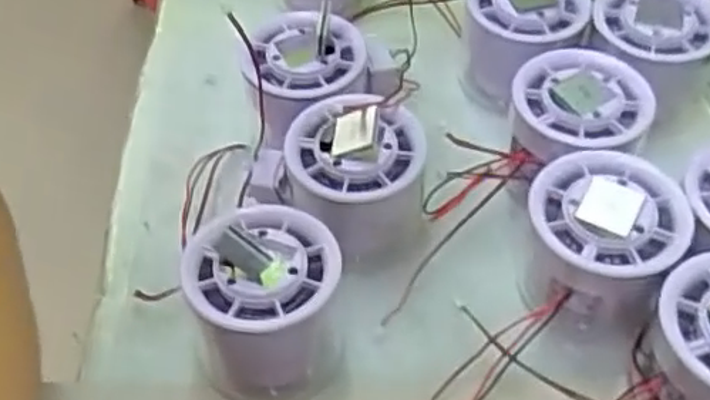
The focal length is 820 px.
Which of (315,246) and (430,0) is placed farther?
(430,0)

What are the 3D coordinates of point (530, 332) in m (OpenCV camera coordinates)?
(0.066, 0.050, 0.318)

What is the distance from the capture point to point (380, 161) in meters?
0.33

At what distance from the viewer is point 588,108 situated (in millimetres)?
348

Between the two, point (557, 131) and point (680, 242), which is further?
point (557, 131)

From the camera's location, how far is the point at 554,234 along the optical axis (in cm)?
31.1

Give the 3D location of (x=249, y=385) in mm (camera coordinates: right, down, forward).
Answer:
(-41, 71, 321)

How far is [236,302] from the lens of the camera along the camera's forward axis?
29.1 centimetres

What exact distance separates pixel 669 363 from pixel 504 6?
7.10 inches

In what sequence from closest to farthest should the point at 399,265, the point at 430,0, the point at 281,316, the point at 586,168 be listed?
1. the point at 281,316
2. the point at 586,168
3. the point at 399,265
4. the point at 430,0

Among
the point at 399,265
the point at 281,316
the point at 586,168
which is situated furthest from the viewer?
the point at 399,265

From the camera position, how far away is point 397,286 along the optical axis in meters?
0.35

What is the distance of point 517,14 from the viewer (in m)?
0.38

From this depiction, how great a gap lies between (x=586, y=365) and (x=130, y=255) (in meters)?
0.20

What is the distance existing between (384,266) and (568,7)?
0.501ft

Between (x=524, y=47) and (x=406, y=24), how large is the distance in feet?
0.32

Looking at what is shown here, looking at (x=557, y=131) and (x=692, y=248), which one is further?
(x=557, y=131)

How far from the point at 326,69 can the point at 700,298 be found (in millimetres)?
178

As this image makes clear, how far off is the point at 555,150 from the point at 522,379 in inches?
3.60

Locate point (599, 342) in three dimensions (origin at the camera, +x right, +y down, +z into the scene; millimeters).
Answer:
(95, 55, 328)

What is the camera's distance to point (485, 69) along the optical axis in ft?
1.33

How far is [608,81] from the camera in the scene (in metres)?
0.35

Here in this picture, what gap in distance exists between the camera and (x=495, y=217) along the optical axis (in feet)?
1.24
